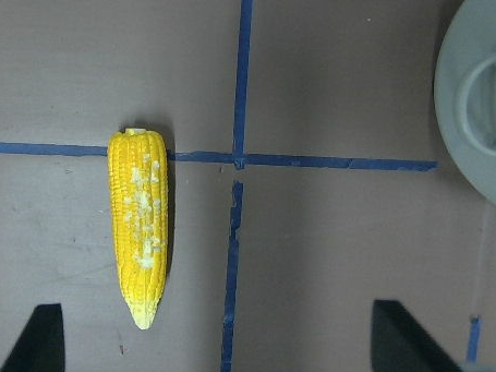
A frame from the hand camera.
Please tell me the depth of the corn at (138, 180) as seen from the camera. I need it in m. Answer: 0.420 m.
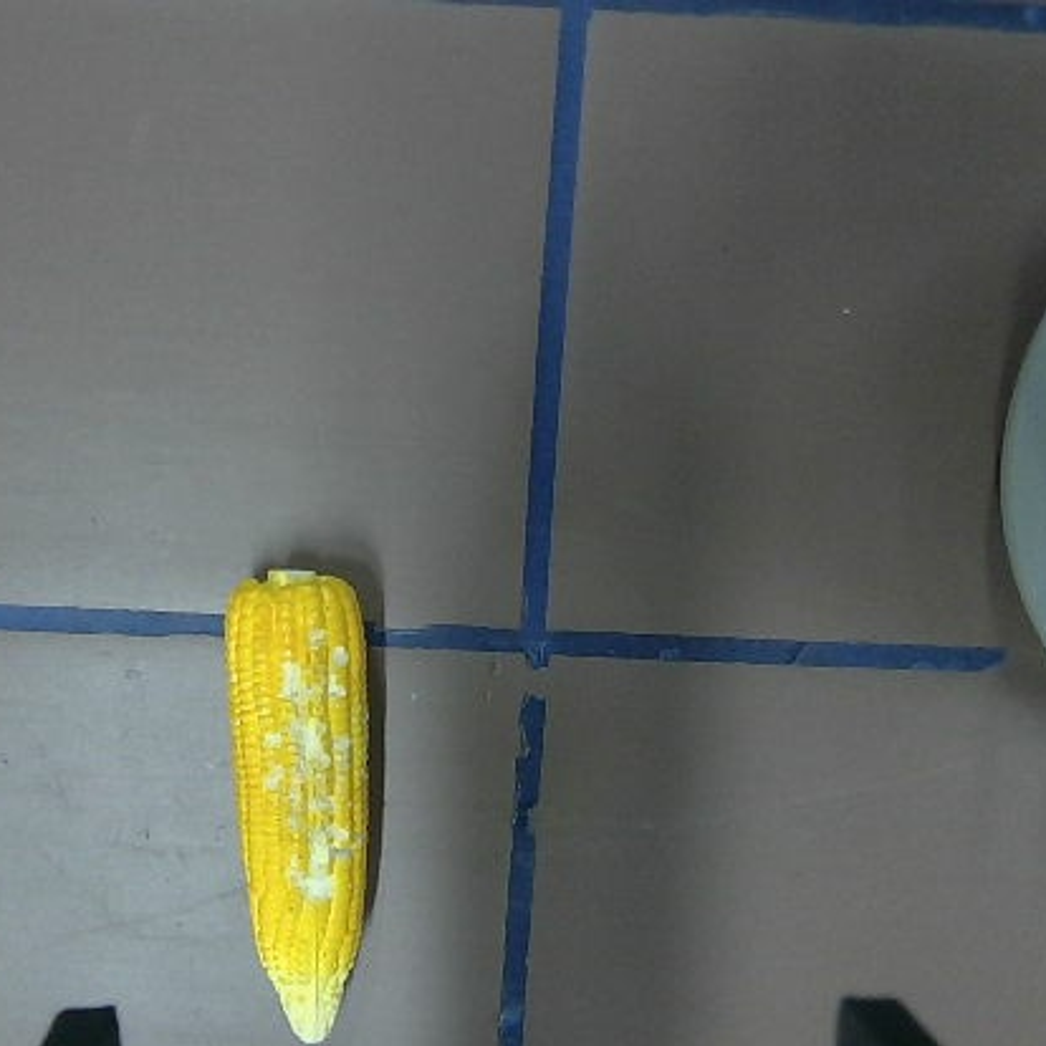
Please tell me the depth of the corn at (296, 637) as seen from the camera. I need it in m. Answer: 0.408 m.
